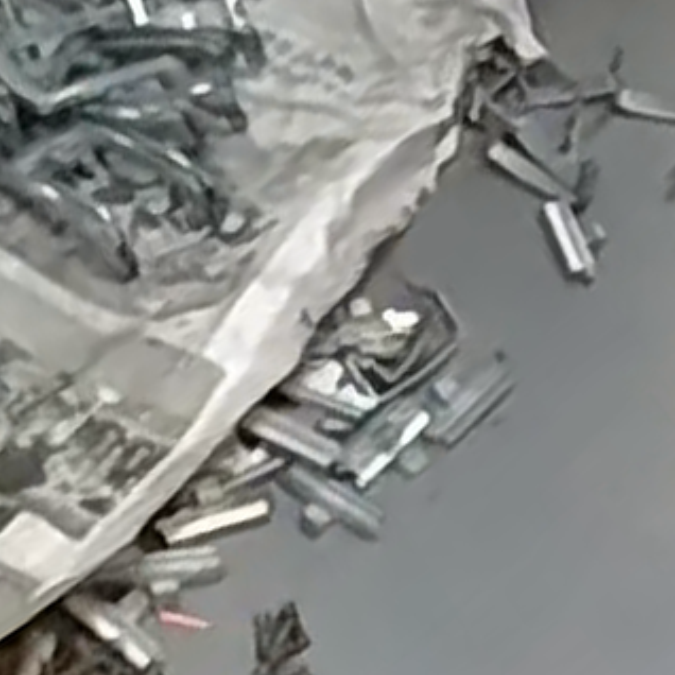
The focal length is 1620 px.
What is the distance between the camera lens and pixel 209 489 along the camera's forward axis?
419 millimetres

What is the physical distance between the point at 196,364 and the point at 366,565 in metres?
0.07

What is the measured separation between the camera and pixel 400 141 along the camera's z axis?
482 mm

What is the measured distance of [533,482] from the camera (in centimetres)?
42.9

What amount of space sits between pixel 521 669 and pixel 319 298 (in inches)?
4.39

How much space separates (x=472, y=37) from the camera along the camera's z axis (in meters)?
0.53

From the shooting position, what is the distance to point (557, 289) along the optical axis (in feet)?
1.55

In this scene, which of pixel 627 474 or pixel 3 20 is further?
pixel 3 20

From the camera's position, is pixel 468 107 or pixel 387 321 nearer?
pixel 387 321

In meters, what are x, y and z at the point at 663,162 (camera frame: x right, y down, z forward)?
(0.100, -0.054, 0.500)

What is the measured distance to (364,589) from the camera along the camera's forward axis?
40.5 cm

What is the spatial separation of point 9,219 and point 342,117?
0.351 feet

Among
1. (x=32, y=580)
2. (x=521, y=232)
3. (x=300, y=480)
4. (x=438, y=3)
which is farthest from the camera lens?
(x=438, y=3)

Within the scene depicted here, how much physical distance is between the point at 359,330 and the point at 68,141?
110 millimetres

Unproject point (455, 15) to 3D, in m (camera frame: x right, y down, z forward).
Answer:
(0.039, -0.107, 0.536)

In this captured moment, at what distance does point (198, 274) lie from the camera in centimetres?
46.0

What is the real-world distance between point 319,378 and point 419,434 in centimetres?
3.0

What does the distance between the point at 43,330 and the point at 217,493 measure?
0.07 metres

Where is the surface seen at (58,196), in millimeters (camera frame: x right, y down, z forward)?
(-82, -42, 476)

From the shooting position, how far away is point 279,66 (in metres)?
0.53

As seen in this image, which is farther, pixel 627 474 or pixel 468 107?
pixel 468 107

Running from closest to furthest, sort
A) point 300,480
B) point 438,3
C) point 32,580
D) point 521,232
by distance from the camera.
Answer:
point 32,580, point 300,480, point 521,232, point 438,3

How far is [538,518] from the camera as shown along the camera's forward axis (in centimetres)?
42.5
